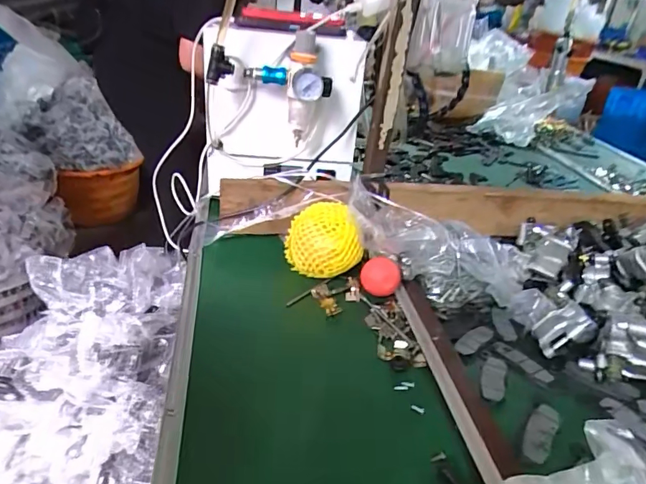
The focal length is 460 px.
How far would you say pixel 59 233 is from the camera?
1.303 m

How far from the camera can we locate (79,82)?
80.73 inches

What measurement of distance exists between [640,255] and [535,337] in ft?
0.697

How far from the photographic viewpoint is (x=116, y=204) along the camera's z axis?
2.182 m

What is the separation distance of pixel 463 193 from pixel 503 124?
0.669 meters

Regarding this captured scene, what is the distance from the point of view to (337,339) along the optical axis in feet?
1.739

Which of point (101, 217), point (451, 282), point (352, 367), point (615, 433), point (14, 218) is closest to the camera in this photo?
point (615, 433)

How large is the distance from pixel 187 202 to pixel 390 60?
1.361 ft

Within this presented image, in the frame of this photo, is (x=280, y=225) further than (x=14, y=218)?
No

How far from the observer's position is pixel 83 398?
665 millimetres

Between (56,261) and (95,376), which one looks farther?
(56,261)

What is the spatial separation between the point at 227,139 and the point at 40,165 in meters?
1.400

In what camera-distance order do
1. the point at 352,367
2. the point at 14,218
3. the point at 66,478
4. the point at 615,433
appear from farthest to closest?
the point at 14,218 > the point at 66,478 > the point at 352,367 > the point at 615,433

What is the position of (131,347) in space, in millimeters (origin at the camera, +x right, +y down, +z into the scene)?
(-286, 158, 683)

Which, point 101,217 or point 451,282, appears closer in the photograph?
point 451,282

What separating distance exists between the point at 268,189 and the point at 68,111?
5.830 ft

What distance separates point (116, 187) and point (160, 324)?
152.0 centimetres

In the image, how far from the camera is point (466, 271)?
618mm

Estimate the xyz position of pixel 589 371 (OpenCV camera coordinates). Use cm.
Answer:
(29.9, 14.5, 51.2)

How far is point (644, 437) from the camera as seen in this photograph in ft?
1.418

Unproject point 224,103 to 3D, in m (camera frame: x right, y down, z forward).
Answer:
(-0.153, -0.215, 0.711)

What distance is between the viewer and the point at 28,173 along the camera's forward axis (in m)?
1.598

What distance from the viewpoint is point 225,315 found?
1.825ft
